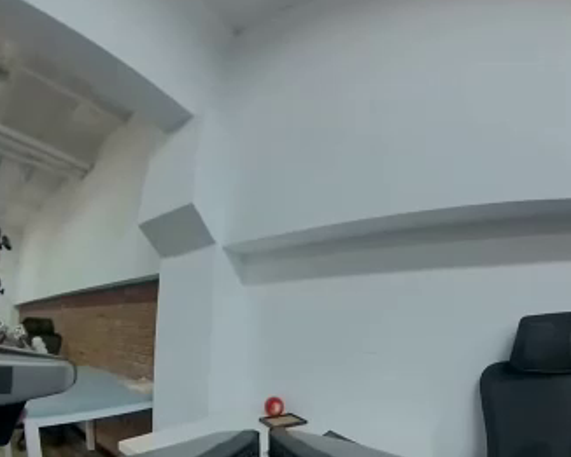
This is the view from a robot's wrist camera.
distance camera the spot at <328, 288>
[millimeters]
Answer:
1030 mm
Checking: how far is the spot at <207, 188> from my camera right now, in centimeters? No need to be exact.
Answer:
119 cm
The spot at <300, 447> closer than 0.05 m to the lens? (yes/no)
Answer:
No
